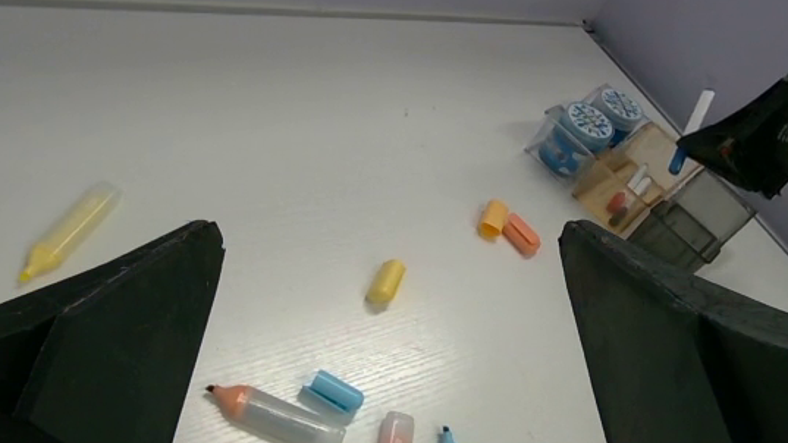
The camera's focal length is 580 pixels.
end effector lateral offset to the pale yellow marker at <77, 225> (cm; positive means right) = -25.3
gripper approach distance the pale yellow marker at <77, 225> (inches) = 6.4
